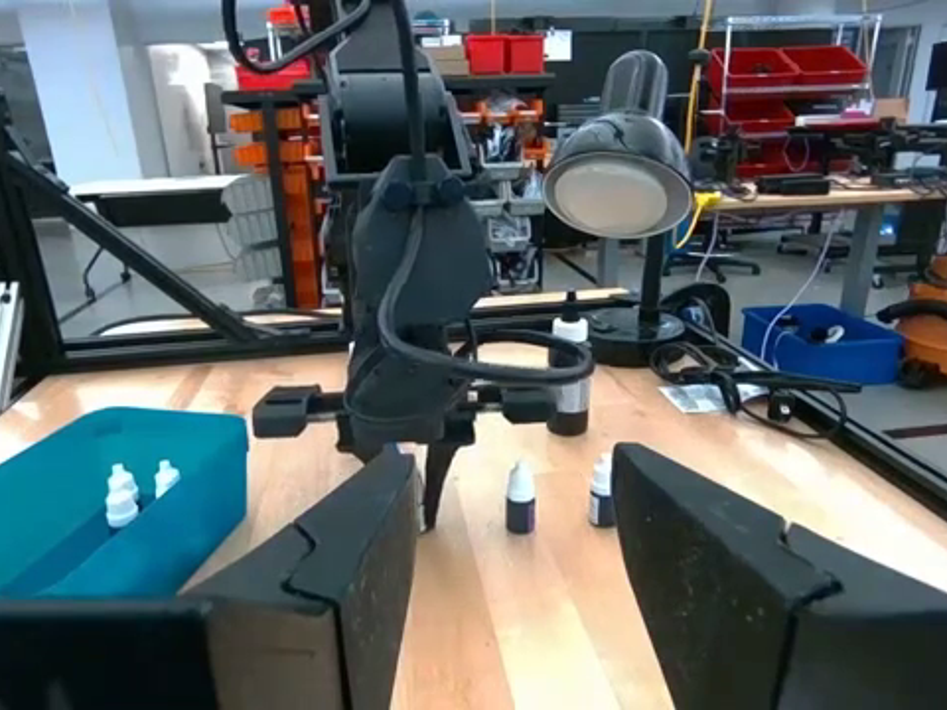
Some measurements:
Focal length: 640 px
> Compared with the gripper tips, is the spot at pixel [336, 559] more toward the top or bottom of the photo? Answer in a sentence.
The spot at pixel [336, 559] is nearer the bottom of the photo than the gripper tips.
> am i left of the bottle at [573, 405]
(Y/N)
Y.
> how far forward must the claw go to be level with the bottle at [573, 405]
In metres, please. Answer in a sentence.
The gripper's remaining advance to be level with the bottle at [573, 405] is 0.39 metres.
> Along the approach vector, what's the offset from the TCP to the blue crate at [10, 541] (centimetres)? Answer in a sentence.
The fingertips would draw even with the blue crate at [10, 541] after a forward move of 22 centimetres.
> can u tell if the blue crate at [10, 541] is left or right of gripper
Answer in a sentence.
Aligning the TCP with the blue crate at [10, 541] requires a shift to the left.
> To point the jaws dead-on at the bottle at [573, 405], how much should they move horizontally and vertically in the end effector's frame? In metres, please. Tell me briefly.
Go 0.09 metres to the right and 0.17 metres down.
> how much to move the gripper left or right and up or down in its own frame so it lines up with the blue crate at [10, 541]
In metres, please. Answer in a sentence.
It's 0.28 metres to the left and 0.18 metres down in the gripper's frame.
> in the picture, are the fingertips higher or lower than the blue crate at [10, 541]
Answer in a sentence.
In the picture, the fingertips appear higher than the blue crate at [10, 541].
